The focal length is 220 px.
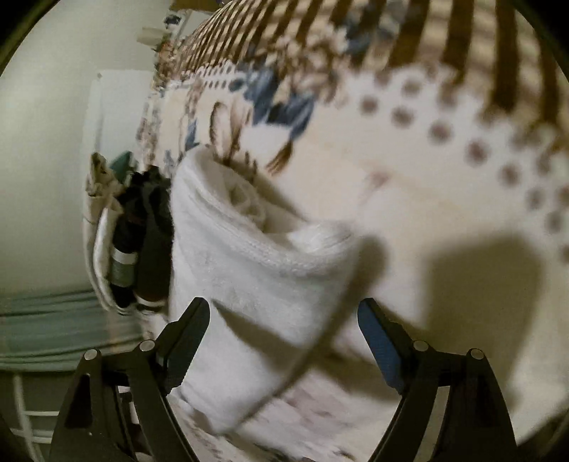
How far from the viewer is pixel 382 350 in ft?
0.244

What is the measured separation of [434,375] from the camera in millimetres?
49

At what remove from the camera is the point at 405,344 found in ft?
0.221

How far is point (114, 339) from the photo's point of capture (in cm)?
120.5

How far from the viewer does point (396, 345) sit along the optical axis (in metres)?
0.067

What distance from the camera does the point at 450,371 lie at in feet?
0.161

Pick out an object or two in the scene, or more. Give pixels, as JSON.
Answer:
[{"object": "blanket", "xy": [426, 198]}, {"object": "white garment", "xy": [248, 270]}]

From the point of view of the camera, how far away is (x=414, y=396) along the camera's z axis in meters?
0.043

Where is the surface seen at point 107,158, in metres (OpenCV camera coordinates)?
(-1.194, -0.565, 1.051)

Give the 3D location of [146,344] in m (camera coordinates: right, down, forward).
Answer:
(-0.053, 0.040, 0.067)

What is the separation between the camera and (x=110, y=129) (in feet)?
3.160
